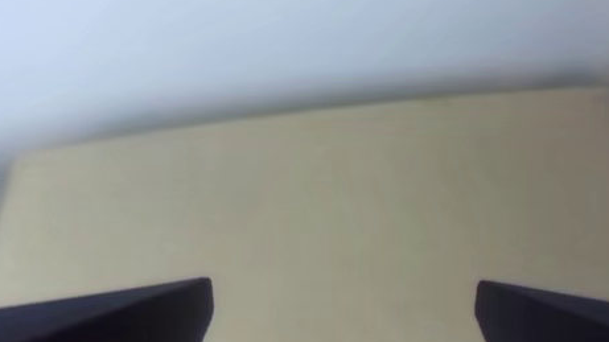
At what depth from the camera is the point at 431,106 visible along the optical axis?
2.012ft

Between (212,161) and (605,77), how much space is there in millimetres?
952

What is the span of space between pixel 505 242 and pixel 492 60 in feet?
1.723

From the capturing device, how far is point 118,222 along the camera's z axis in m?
0.455

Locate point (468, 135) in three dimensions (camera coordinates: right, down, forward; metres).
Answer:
(0.210, -0.047, 0.559)

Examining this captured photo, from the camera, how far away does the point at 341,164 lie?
52.0 cm

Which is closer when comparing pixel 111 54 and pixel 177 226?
pixel 177 226

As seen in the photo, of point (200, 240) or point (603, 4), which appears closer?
point (200, 240)

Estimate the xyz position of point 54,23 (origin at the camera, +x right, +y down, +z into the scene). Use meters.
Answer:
(-0.411, -0.239, 0.636)

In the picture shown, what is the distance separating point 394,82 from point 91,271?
62.2 centimetres

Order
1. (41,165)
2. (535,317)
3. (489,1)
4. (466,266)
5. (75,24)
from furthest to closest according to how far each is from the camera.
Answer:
(489,1) > (75,24) > (41,165) > (466,266) > (535,317)

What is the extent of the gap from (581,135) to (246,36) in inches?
21.30

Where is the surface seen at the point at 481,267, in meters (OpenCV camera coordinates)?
(0.167, 0.092, 0.403)

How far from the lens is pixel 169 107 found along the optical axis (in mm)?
779

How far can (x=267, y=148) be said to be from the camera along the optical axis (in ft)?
1.781

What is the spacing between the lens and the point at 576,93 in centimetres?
65.5

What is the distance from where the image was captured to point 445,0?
28.79 inches

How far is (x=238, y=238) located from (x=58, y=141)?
53.8 cm

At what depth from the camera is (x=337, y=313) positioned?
0.372m

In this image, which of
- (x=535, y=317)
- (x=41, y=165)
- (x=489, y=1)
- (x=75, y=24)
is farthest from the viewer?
(x=489, y=1)

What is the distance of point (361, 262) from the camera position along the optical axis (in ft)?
1.356

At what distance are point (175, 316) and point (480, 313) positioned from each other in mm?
70

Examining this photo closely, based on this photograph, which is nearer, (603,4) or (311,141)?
(311,141)
